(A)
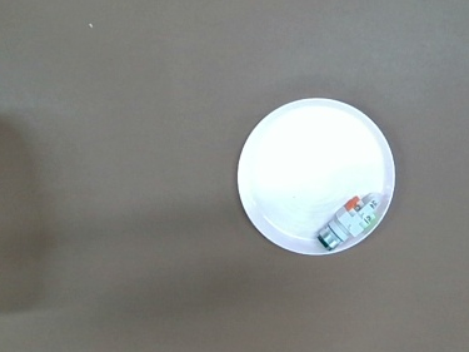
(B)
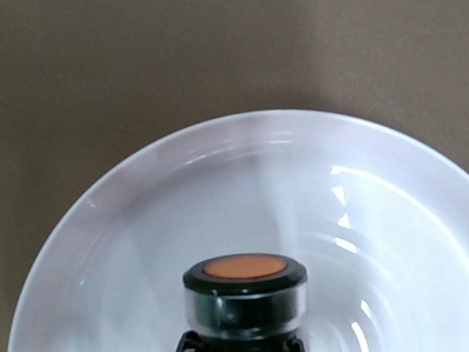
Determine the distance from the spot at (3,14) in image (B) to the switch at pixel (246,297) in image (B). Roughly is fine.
around 13 cm
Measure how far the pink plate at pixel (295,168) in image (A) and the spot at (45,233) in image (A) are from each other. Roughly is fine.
around 33 cm
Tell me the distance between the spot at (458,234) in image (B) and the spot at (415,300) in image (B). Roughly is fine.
around 3 cm
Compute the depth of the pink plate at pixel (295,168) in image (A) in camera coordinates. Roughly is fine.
around 58 cm
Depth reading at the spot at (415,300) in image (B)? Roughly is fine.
around 17 cm
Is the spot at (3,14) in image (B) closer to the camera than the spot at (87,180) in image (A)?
yes
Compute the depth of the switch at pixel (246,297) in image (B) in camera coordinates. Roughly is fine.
around 12 cm
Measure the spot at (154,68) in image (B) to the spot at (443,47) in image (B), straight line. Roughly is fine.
around 10 cm
